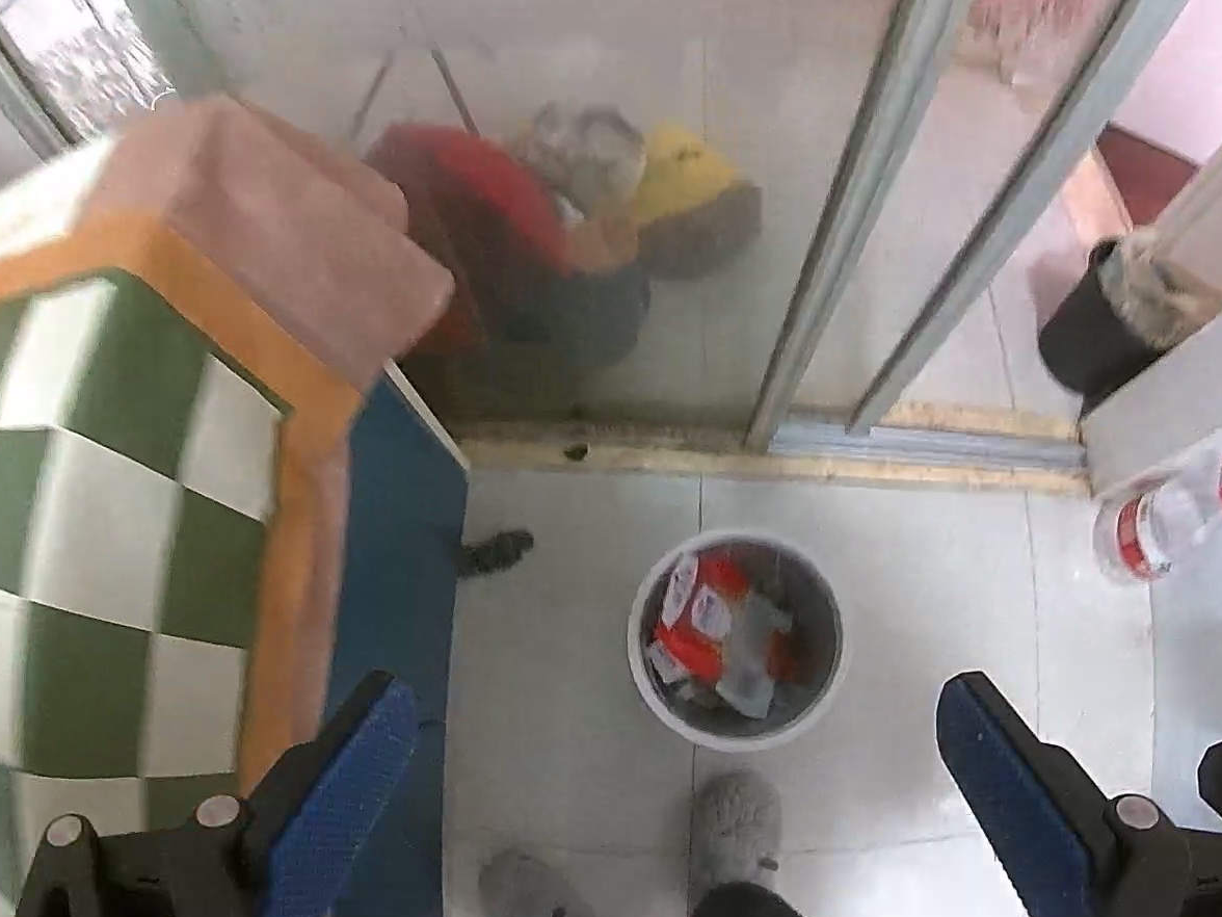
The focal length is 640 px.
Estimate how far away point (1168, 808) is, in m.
0.824
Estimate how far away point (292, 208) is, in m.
0.324
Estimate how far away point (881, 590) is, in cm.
98.7
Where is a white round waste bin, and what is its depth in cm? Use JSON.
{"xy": [736, 726], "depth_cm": 71.4}
